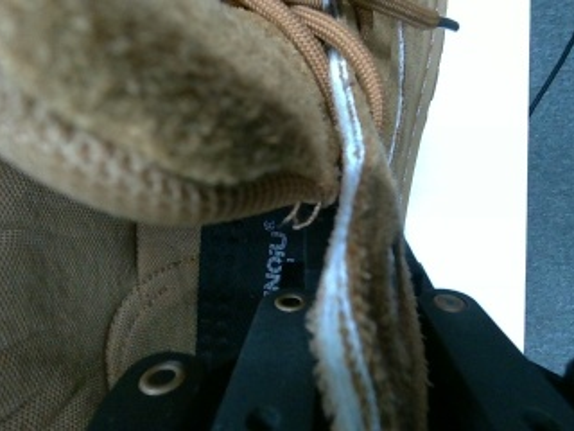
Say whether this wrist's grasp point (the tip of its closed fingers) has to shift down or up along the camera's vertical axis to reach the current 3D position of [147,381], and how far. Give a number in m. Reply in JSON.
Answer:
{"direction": "down", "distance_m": 0.017}

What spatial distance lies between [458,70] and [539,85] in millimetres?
670

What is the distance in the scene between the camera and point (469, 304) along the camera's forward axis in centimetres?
7.4

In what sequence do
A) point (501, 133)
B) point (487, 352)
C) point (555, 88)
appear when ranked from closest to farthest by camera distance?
point (487, 352)
point (501, 133)
point (555, 88)

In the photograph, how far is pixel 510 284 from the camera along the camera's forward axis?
34.1 cm

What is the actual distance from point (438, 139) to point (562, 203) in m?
0.69

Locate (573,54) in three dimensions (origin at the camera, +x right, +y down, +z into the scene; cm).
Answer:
(64.2, -36.0, 82.8)

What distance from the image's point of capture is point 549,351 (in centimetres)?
86.5

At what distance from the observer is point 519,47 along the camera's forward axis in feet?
1.09

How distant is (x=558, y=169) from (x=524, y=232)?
651 mm

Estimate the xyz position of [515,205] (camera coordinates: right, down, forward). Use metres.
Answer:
(0.208, -0.009, 0.339)

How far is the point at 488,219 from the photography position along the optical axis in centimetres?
34.3

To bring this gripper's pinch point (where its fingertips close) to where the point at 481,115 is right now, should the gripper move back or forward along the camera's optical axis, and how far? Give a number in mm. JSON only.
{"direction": "forward", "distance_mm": 229}

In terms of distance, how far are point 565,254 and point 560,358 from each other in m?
0.25

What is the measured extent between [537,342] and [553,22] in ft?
2.39

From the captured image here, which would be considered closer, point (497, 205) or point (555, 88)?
point (497, 205)

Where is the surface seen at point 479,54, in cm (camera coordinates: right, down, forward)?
(17.4, -14.5, 33.9)

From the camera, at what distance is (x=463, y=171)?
345 mm

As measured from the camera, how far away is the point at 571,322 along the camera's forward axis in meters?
0.85

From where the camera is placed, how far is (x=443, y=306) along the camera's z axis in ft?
0.24

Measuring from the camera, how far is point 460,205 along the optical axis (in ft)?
1.14

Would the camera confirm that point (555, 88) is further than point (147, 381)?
Yes

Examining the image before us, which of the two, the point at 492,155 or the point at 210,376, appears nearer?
the point at 210,376

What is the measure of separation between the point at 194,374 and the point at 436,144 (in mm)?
338

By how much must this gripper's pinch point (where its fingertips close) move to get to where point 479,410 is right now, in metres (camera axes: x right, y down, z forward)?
(0.010, 0.018, -0.061)

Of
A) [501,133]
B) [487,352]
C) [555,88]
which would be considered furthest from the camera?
[555,88]

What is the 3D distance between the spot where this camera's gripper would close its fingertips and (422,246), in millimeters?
270
